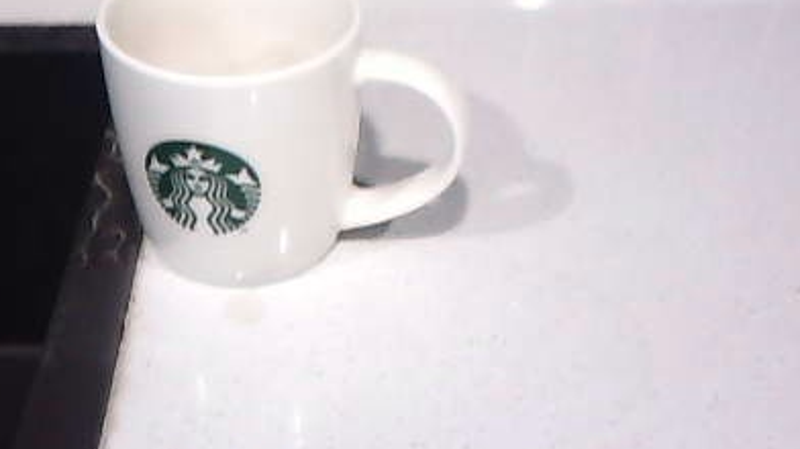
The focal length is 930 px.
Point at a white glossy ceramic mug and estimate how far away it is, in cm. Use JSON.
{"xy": [264, 215], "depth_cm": 30.5}
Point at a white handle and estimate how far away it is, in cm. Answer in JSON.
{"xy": [372, 205], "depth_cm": 33.3}
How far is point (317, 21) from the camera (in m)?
0.333
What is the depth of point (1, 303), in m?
0.538
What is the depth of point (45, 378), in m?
0.292
